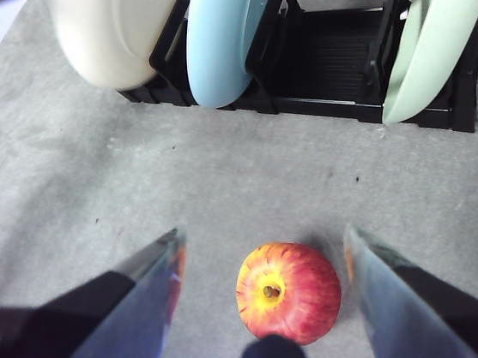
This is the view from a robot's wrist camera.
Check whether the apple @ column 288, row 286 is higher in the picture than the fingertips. no
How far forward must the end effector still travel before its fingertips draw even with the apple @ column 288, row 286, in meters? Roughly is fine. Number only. 0.09
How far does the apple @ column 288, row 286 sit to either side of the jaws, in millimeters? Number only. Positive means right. 14
